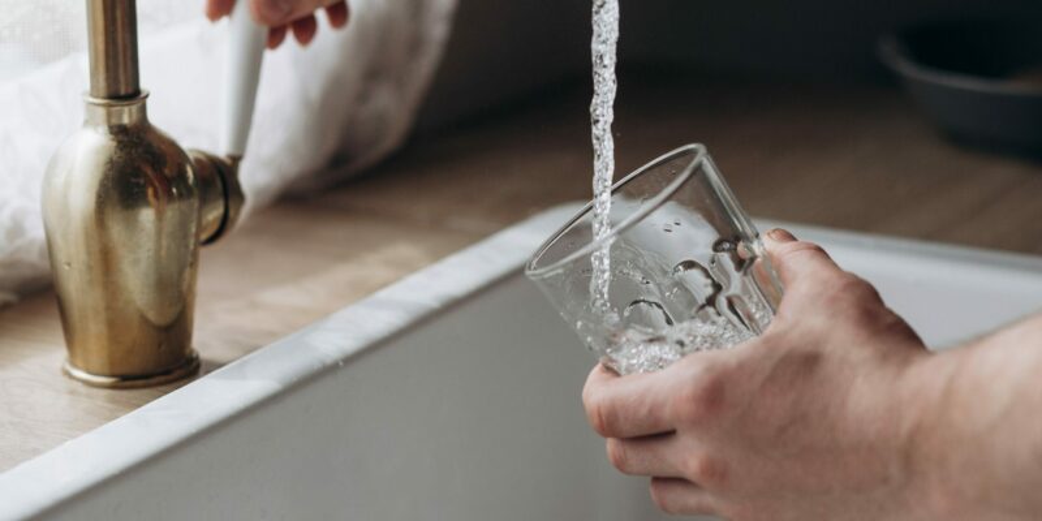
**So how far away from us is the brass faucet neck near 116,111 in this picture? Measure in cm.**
It's about 93.4 centimeters away.

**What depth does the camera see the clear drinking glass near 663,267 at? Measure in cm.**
It's 82.8 centimeters away.

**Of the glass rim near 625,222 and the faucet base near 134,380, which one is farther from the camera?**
The faucet base is further away.

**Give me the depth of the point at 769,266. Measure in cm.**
84.9 centimeters.

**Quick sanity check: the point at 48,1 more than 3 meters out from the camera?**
No.

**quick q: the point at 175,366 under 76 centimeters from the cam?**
No.

